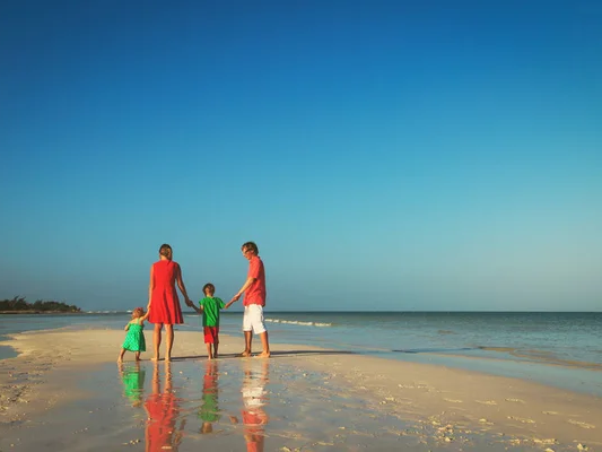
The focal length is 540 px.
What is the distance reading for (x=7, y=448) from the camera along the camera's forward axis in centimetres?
366

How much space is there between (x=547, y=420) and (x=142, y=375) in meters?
5.14

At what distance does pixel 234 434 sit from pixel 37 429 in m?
1.53

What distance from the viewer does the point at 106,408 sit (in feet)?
16.7

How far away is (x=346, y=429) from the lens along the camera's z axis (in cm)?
442

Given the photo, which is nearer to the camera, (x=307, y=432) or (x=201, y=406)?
(x=307, y=432)

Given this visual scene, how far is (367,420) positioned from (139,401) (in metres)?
2.29

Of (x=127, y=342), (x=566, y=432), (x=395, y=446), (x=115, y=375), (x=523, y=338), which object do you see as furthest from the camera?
(x=523, y=338)

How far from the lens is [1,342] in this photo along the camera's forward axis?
14.4 meters

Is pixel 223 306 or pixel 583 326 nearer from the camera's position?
pixel 223 306

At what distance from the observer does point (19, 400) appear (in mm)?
5437

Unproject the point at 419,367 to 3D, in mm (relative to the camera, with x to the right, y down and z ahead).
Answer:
(2077, 2485, 9408)

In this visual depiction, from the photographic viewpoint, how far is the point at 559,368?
34.1 ft

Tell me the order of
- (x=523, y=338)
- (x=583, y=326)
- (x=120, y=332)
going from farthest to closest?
(x=583, y=326)
(x=523, y=338)
(x=120, y=332)

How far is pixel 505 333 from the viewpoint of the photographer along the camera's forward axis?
28.6 meters

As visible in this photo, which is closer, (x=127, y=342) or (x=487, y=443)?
(x=487, y=443)

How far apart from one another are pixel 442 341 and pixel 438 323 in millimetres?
33867

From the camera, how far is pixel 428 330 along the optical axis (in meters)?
31.0

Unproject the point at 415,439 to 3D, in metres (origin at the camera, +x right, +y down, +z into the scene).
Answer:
(0.89, 1.65, 4.17)

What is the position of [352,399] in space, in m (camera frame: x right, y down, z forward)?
(0.57, 1.90, 5.88)

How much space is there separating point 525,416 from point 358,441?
215 centimetres

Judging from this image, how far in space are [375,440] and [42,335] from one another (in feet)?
55.7

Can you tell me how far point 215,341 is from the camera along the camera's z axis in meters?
10.5
